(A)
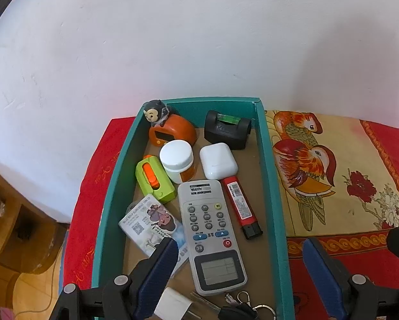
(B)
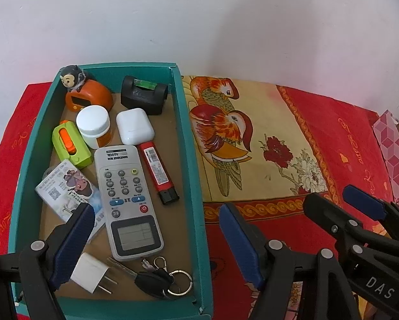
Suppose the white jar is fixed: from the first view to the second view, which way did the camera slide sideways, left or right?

right

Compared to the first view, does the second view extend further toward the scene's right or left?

right

